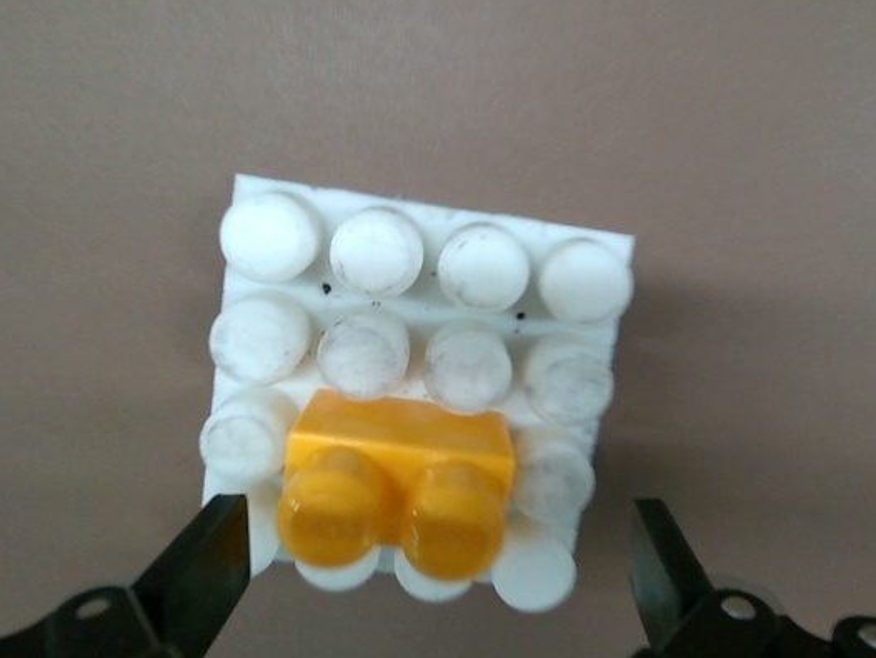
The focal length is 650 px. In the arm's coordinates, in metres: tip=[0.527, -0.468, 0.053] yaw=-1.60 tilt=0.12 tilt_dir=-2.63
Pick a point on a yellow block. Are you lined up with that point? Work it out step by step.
Yellow block: pixel (408, 475)
Where the gripper would land: (442, 511)
Gap right in the picture ≈ -0.008 m
Gap up in the picture ≈ 0.005 m
Picture right, in the arm's axes = (cos(yaw), sin(yaw)) = (cos(-1.60), sin(-1.60)) = (-0.029, -1.000)
Picture up, in the arm's axes = (-sin(yaw), cos(yaw)) = (1.000, -0.029)
Move = gap right × picture right + gap up × picture up = -0.008 × (-0.029, -1.000) + 0.005 × (1.000, -0.029) = (0.005, 0.008) m
Target = tip + move = (0.527, -0.468) + (0.005, 0.008) = (0.532, -0.460) m
Length of the move = √(0.005² + 0.008²) = 0.009 m
Lined up (within 0.02 m)? 0.009 < 0.02, so yes
